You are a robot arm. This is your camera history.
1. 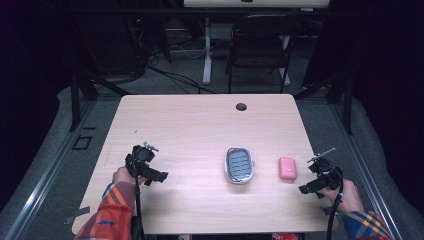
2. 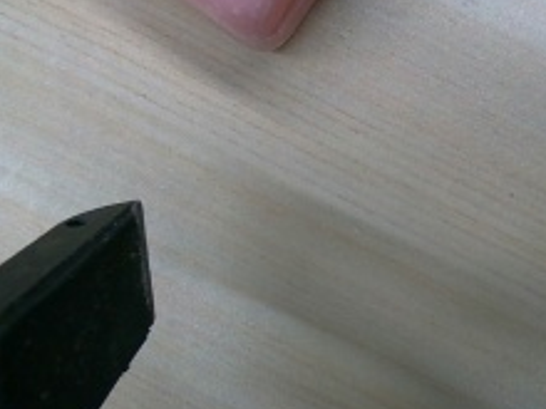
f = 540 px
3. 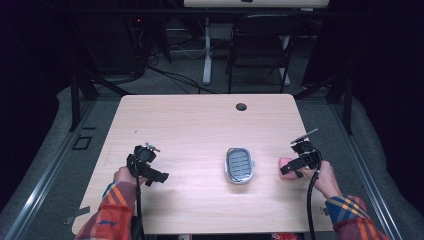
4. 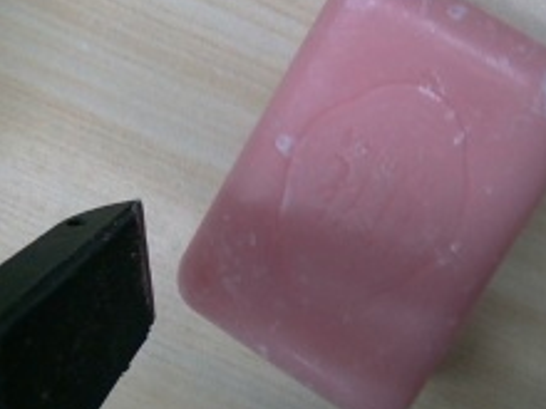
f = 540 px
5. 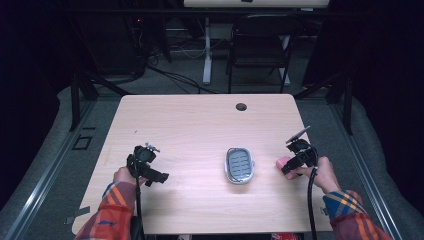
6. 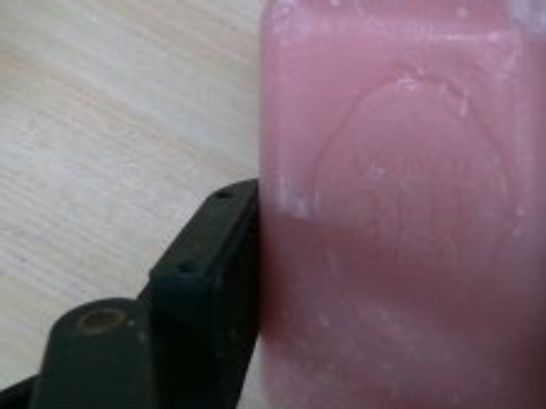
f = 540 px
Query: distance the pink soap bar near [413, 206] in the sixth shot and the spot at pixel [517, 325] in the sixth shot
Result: About 0.9 inches.
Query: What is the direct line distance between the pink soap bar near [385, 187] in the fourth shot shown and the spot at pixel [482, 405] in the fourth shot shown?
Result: About 2.5 inches.
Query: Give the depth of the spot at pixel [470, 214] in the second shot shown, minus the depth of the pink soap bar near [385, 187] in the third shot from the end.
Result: 0.9 inches.
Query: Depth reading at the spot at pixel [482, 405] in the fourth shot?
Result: About 4.7 inches.
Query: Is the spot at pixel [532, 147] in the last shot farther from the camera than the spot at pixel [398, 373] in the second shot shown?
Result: No.
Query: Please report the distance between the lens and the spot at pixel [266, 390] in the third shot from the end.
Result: About 5.3 inches.
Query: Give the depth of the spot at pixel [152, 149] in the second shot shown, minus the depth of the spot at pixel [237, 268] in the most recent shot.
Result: 1.8 inches.
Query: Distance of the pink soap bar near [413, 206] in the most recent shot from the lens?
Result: About 3.0 inches.
